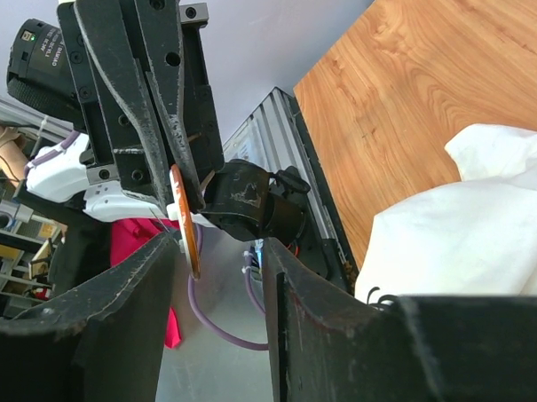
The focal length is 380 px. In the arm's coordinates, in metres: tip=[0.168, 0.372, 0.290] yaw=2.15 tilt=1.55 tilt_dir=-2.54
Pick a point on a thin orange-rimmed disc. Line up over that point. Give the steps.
Thin orange-rimmed disc: at (177, 183)
Where the gripper would land: (512, 357)
Gap right in the picture ~ 0.007 m (measured in the arm's xy plane; from this camera angle, the point appears left of the landing spot)
Gap up in the picture ~ 0.013 m
Picture right, in the arm's axes = (cos(yaw), sin(yaw)) = (cos(2.15), sin(2.15)) = (-0.547, 0.837)
Picture up, in the arm's axes = (-sin(yaw), cos(yaw)) = (-0.837, -0.547)
Move = gap right * picture right + gap up * picture up = 0.007 * (-0.547, 0.837) + 0.013 * (-0.837, -0.547) = (-0.015, -0.001) m
Target = tip + move = (0.168, 0.372) + (-0.015, -0.001) = (0.153, 0.371) m
Length of the move = sqrt((-0.015)**2 + (-0.001)**2) = 0.015 m
Lined up already (within 0.02 m)? 0.015 < 0.02, so yes
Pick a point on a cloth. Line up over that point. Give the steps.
Cloth: at (503, 232)
Where the gripper would land: (512, 357)
Gap right in the picture ~ 0.048 m (measured in the arm's xy plane; from this camera angle, the point appears left of the landing spot)
Gap up in the picture ~ 0.058 m
Picture right, in the arm's axes = (cos(yaw), sin(yaw)) = (cos(2.15), sin(2.15)) = (-0.547, 0.837)
Picture up, in the arm's axes = (-sin(yaw), cos(yaw)) = (-0.837, -0.547)
Move = gap right * picture right + gap up * picture up = 0.048 * (-0.547, 0.837) + 0.058 * (-0.837, -0.547) = (-0.075, 0.008) m
Target = tip + move = (0.168, 0.372) + (-0.075, 0.008) = (0.093, 0.380) m
Length of the move = sqrt((-0.075)**2 + 0.008**2) = 0.075 m
Lined up already (within 0.02 m)? 0.075 >= 0.02, so no
